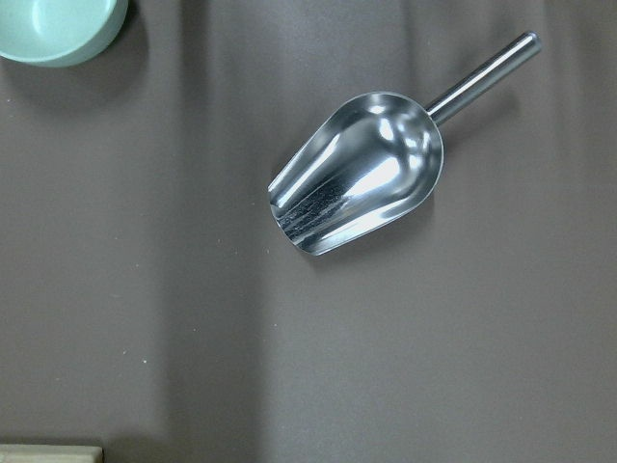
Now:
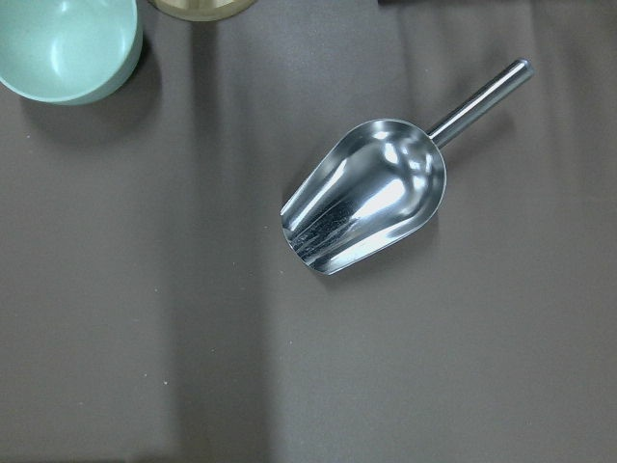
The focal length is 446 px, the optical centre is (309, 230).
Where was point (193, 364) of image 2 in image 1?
[174, 343]
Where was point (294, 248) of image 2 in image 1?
[282, 226]
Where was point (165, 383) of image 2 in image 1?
[144, 361]
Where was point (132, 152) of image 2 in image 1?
[116, 121]
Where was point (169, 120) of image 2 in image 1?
[155, 87]
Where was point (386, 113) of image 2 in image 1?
[383, 86]
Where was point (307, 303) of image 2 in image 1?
[293, 284]
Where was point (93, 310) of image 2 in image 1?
[72, 284]
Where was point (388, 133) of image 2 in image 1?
[384, 108]
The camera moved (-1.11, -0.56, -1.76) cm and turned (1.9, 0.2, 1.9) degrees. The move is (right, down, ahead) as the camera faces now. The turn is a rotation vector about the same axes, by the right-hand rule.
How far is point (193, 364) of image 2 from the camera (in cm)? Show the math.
Match in image 1: (174, 343)
Lens distortion: small
Without the rotation = (174, 343) rotated by (-1.9, -0.2, -1.9) degrees = (175, 364)
Parallax in x = 175 − 193 = -18 px
Pixels from centre = 175 − 309 = -134 px
Depth = (focal length × move right − pixels from centre × move ahead) / parallax = (446 × (-1.11) − (-134) × (-1.76)) / (-18) = (-495.06 − 235.84) / (-18) = -730.9 / (-18) = 40.6 cm
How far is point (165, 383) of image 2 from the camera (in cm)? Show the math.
Match in image 1: (144, 361)
Lens distortion: small
Without the rotation = (144, 361) rotated by (-1.9, -0.2, -1.9) degrees = (145, 383)
Parallax in x = 145 − 165 = -20 px
Pixels from centre = 145 − 309 = -164 px
Depth = (focal length × move right − pixels from centre × move ahead) / parallax = (446 × (-1.11) − (-164) × (-1.76)) / (-20) = (-495.06 − 288.64) / (-20) = -783.7 / (-20) = 39.2 cm
